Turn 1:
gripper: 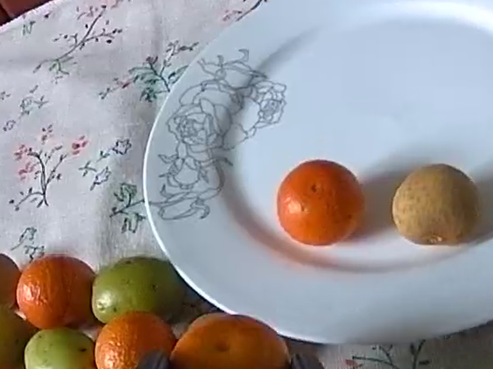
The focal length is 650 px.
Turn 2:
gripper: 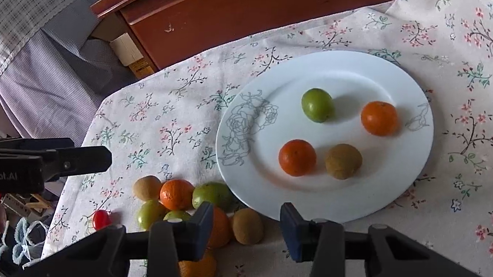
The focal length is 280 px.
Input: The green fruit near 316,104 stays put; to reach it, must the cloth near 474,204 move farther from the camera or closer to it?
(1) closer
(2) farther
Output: 2
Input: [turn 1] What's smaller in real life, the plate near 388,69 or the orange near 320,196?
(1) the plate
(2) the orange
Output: 2
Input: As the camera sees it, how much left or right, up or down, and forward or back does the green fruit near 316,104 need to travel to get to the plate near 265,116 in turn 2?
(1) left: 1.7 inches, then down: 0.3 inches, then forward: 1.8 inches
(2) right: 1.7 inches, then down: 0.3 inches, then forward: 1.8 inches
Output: 1
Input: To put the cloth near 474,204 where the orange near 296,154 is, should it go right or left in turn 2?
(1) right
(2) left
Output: 2
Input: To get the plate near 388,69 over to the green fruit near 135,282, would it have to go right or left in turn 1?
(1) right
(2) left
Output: 2
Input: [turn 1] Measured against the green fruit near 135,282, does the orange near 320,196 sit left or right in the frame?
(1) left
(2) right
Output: 2
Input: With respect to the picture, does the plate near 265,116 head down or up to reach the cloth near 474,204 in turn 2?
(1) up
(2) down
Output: 2
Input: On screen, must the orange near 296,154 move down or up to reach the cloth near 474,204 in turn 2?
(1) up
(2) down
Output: 2
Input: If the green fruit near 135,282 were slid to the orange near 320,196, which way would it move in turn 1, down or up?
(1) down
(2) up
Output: 2
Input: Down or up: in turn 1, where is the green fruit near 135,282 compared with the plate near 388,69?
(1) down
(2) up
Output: 1
